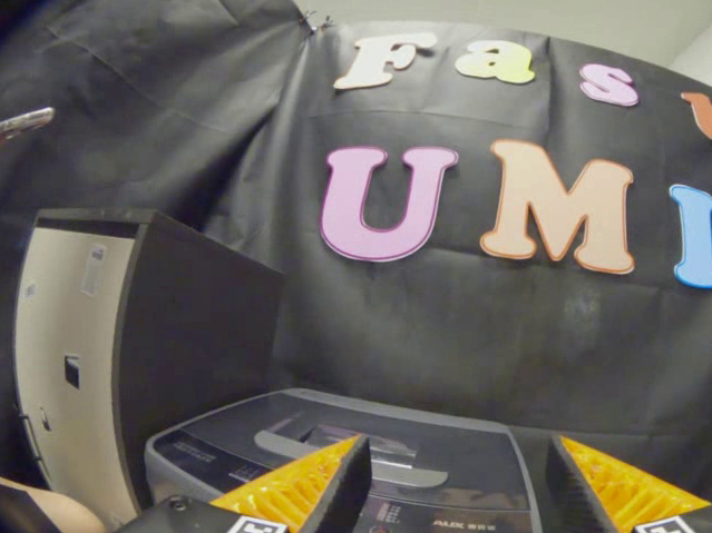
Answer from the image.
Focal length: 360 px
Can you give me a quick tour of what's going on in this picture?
A gripper with two yellow-orange fingers points toward a dark appliance in front of a black sheet backdrop. Colourful cut-out letters are stuck on the sheet in two rows, some running off the right edge. A tall cabinet with a light front and dark side stands on the left.
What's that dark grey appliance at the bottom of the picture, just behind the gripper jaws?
A top-loading washing machine
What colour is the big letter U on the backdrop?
The letter U is light purple.
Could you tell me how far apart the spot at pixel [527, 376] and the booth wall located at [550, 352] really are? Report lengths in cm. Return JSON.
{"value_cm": 7.0}
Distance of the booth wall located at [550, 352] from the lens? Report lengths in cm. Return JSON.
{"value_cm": 58.5}
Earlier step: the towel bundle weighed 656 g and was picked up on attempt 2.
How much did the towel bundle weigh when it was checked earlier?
656 g
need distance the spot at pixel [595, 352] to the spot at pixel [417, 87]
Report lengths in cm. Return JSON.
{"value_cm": 81.4}
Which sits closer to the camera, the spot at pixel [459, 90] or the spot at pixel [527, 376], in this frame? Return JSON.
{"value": "spot at pixel [527, 376]"}
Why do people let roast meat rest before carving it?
Resting helps the meat hold on to more of its juices when it's cut.
